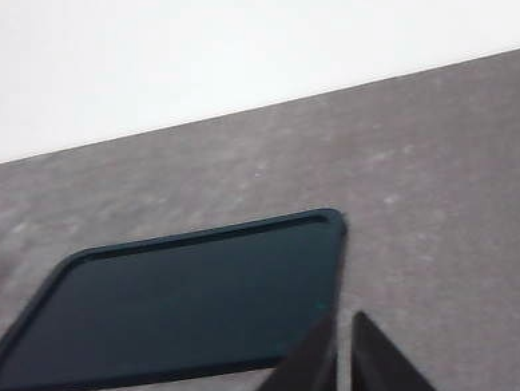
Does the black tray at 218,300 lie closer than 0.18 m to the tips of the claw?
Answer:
no
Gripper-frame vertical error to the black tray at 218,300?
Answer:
down: 0.166 m
